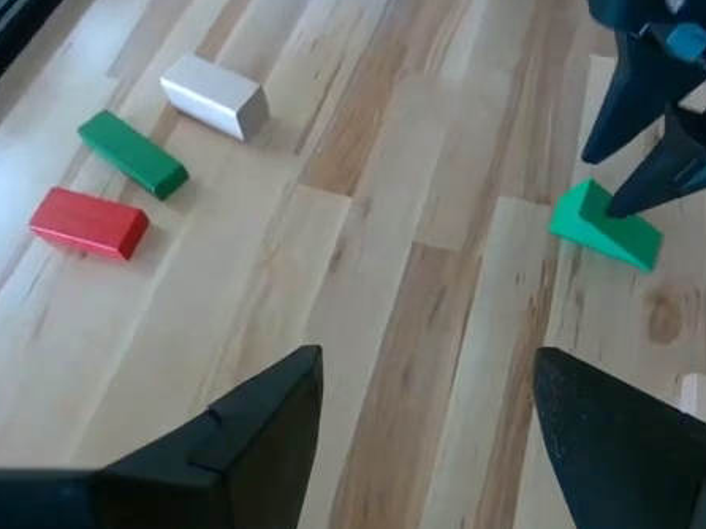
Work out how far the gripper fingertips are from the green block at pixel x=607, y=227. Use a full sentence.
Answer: The distance separating the green block at pixel x=607, y=227 from the fingertips is 23.2 cm.
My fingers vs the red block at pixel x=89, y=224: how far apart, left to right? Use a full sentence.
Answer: The side offset from the fingertips to the red block at pixel x=89, y=224 works out to 18.9 cm left.
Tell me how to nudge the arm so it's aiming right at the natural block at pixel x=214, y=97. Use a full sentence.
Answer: The gripper is lined up with the natural block at pixel x=214, y=97 once it moves 12.2 cm left and 5.6 cm up.
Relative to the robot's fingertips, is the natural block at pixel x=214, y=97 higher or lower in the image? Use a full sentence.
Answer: The natural block at pixel x=214, y=97 is higher in the image.
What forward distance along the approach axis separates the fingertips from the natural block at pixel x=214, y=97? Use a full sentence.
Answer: The fingertips would draw even with the natural block at pixel x=214, y=97 after a forward move of 24.8 cm.
